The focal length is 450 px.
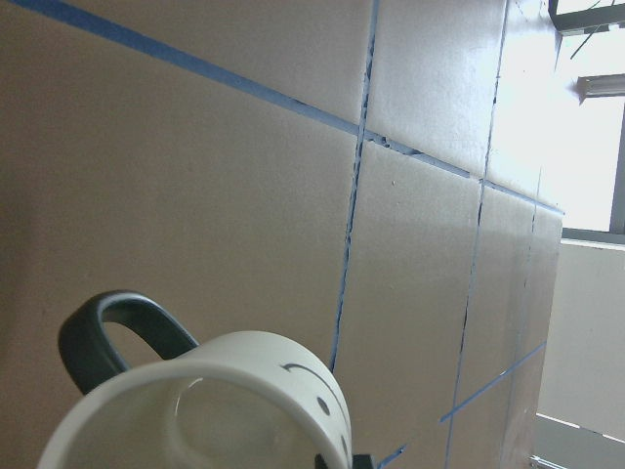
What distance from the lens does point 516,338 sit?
1068mm

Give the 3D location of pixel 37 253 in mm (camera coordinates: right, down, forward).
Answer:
(-141, 8, 232)

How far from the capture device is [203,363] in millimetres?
123

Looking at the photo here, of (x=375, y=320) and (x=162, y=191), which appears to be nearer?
(x=162, y=191)

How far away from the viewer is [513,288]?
0.99 m

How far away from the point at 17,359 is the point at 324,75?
308mm

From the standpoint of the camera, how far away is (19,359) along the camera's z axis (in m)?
0.23

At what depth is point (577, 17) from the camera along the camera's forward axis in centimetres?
113.3

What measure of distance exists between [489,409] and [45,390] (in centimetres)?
92.0

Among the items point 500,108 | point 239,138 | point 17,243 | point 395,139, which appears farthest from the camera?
point 500,108

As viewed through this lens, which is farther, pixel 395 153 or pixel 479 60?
pixel 479 60

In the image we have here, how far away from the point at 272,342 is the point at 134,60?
0.628 feet

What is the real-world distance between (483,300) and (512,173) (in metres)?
0.25

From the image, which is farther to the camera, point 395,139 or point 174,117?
point 395,139

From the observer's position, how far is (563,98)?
3.793 ft

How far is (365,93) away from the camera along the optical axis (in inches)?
17.76

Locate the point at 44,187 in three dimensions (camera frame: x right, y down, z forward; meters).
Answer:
(-0.137, -0.025, 0.231)

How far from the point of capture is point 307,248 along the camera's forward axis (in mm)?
407

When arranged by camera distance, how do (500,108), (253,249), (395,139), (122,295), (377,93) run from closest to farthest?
(122,295)
(253,249)
(377,93)
(395,139)
(500,108)

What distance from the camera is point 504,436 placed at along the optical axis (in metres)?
1.09

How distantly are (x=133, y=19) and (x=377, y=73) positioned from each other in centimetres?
26.8

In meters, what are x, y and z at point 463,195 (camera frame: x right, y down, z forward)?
(0.229, -0.063, 0.693)

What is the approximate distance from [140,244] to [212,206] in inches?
2.35
